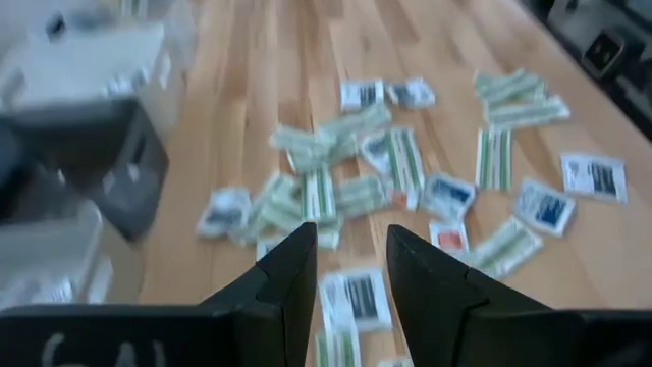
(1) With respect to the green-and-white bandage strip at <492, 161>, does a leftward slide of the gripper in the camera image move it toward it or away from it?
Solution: away from it
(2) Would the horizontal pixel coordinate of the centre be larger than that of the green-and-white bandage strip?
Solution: no
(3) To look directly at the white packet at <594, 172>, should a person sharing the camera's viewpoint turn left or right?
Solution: right
